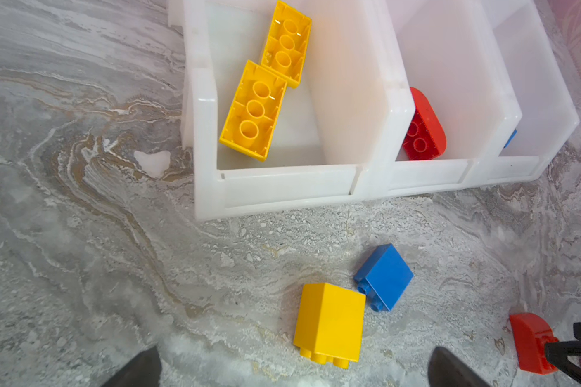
Is the gap between the fingertips and the yellow brick located at (x=329, y=325) smaller than 18 centimetres?
yes
